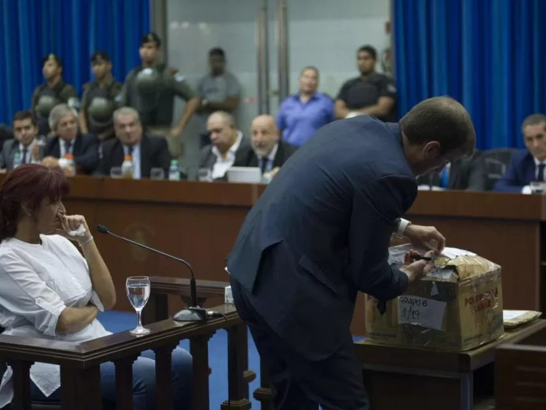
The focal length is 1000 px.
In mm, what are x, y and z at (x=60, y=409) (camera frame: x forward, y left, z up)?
(2543, 542, -522)

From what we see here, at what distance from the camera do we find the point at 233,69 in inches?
343

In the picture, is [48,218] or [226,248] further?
[226,248]

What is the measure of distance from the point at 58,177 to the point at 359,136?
95 cm

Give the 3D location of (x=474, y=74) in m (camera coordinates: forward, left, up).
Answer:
(7.51, -1.52, 0.98)

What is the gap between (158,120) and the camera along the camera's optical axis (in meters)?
8.45

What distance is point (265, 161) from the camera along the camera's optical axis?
19.2 ft

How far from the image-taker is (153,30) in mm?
8884

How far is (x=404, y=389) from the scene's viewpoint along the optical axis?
97.3 inches

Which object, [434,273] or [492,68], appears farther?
[492,68]

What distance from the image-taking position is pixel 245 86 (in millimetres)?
8649

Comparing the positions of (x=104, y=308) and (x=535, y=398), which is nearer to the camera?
(x=535, y=398)

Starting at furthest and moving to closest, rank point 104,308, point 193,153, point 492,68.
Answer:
point 193,153 → point 492,68 → point 104,308

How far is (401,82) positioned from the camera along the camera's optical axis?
7.74 metres

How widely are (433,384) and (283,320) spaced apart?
0.48 m

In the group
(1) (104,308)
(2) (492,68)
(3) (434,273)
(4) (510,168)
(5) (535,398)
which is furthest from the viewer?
(2) (492,68)

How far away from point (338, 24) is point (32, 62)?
3.09 m

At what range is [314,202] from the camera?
7.05 ft

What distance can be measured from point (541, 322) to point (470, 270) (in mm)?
403

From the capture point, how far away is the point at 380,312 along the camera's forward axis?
2.45 meters

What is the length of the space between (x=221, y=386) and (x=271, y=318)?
201cm

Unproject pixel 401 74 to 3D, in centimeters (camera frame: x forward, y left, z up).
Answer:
(774, -100, 101)

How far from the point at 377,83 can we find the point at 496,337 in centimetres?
520
